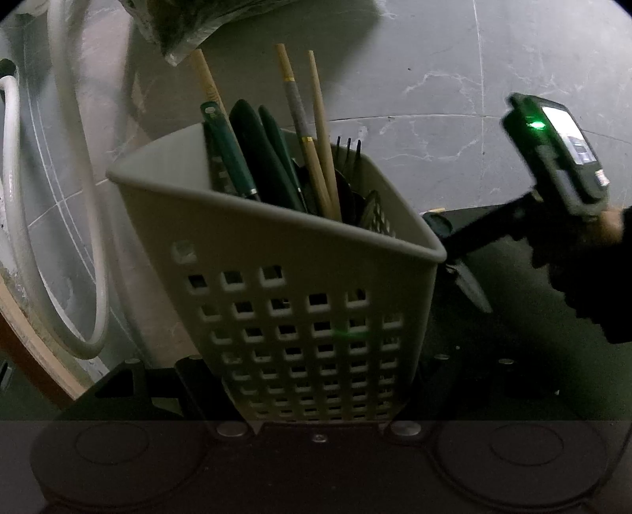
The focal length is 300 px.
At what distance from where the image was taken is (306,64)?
286mm

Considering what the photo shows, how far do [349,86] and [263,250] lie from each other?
31.6cm

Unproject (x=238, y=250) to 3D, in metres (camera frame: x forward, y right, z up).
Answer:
(0.066, -0.018, 0.002)

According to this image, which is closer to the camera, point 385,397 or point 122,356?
point 385,397

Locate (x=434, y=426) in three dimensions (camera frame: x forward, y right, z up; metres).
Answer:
(0.053, 0.026, -0.037)

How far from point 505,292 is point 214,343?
0.903 ft

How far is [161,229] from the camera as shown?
0.063 m

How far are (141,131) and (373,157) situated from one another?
0.292m

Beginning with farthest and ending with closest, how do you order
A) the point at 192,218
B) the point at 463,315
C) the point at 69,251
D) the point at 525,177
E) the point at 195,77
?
the point at 525,177, the point at 69,251, the point at 195,77, the point at 463,315, the point at 192,218

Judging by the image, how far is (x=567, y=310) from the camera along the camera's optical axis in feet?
0.691

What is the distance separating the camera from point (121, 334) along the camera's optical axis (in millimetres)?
424

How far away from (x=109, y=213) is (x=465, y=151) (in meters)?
0.505

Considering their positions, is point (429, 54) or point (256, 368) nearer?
point (256, 368)

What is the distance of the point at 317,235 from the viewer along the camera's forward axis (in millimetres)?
64

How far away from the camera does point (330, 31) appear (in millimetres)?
267

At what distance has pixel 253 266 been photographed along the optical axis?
0.068 m

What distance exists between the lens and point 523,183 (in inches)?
15.68

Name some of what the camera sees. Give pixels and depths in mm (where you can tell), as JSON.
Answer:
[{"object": "black fork", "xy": [358, 150]}, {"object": "grey perforated utensil caddy", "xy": [301, 317], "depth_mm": 76}]
